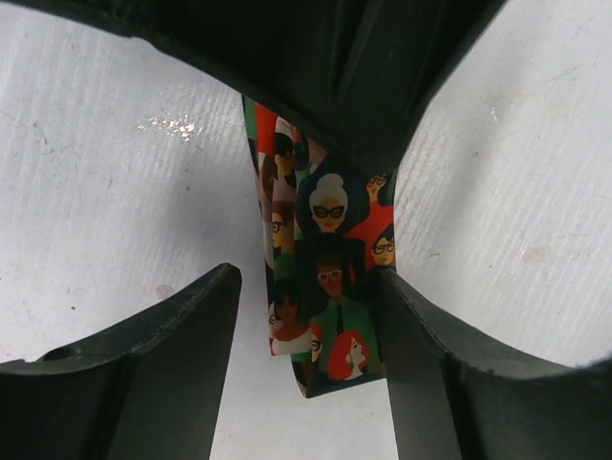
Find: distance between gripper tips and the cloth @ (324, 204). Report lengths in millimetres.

30 mm.

